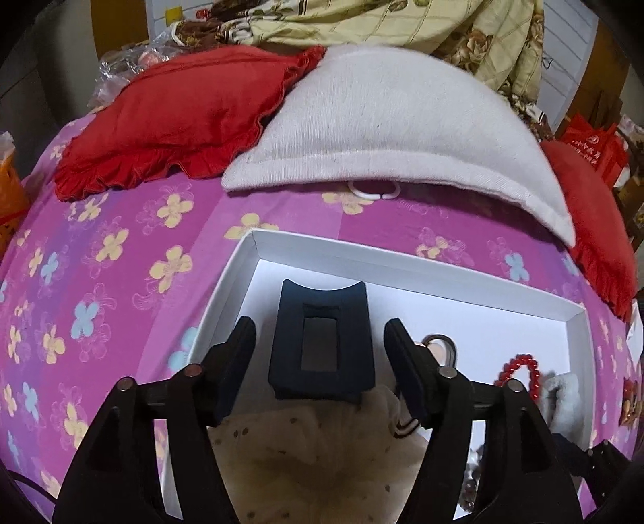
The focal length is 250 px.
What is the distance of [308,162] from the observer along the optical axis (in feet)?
0.626

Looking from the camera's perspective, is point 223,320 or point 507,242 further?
point 507,242

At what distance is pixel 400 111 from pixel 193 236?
7.96 inches

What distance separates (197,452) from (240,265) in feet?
0.389

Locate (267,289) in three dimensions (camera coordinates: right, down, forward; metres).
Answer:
(-0.035, 0.017, 0.165)

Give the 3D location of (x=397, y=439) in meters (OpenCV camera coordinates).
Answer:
(0.039, 0.088, 0.096)

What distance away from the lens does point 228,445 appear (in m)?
0.089

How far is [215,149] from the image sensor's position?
0.721 feet

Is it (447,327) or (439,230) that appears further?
(439,230)

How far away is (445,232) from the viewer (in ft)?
0.686

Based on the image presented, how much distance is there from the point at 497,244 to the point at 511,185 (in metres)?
0.065

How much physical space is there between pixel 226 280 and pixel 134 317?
89mm

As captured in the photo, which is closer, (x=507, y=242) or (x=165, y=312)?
(x=165, y=312)

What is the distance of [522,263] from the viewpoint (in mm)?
201

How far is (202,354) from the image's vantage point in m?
0.116

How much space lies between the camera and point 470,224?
22.0 centimetres

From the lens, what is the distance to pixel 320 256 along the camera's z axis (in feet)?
0.532

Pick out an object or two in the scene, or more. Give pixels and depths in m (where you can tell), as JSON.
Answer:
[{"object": "dark navy block", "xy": [322, 322]}, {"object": "shallow white box", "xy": [362, 251], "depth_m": 0.153}]
